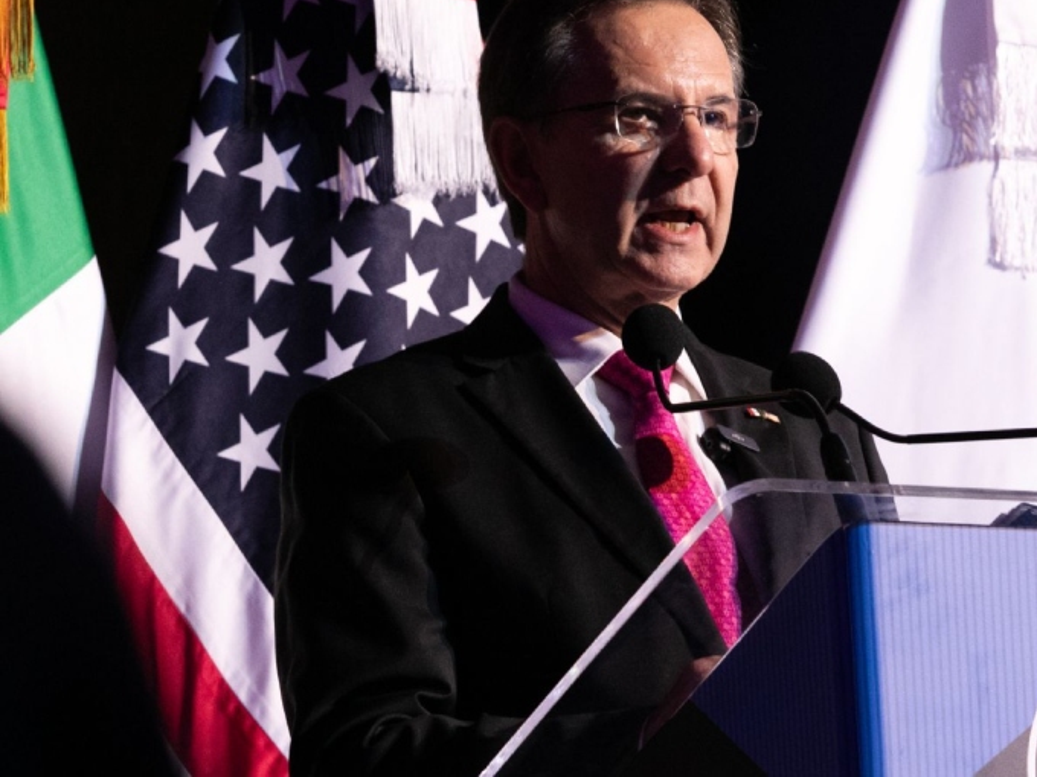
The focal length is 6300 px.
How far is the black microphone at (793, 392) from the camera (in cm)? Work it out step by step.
Edges: (623, 348), (843, 442)
Physical size across the view ≈ 14.5 cm
Size in pixels = √((843 - 623)² + (442 - 348)²) = 239 px
Distance from the camera = focal length · physical size / size in pixels = 6300 · 14.5 / 239 = 382.2 cm
